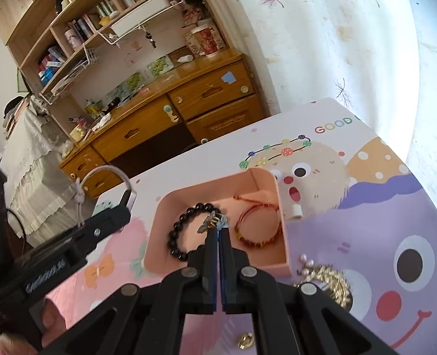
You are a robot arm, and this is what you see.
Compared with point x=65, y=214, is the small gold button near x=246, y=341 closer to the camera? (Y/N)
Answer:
Y.
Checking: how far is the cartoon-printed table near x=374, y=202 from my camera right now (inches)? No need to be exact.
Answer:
7 inches.
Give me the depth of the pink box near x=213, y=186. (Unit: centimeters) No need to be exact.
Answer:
27 centimeters.
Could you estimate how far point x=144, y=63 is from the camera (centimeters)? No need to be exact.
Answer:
105 centimeters.
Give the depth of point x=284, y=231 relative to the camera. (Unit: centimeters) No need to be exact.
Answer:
17 centimeters.
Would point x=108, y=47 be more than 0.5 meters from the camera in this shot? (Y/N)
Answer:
Y.
